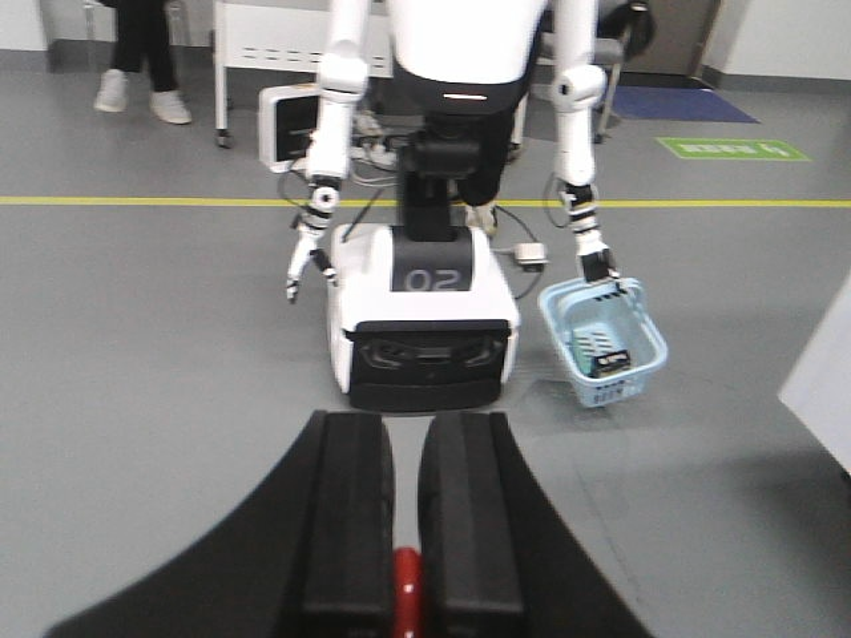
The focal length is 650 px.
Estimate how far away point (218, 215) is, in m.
2.433
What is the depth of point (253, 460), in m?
1.510
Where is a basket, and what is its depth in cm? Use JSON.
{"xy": [607, 339], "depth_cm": 161.6}
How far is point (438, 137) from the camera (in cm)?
141.1
